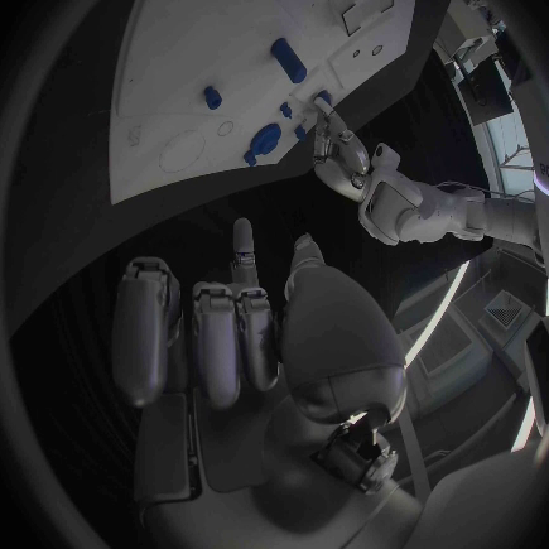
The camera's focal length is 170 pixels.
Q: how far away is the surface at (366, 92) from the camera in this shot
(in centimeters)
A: It's about 28.9 centimeters away.
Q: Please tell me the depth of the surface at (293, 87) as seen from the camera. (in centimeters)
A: Roughly 18.4 centimeters from the viewpoint.
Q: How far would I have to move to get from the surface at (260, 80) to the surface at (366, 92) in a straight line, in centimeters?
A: Close to 35.8 centimeters.
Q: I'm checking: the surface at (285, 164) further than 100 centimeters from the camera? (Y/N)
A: N
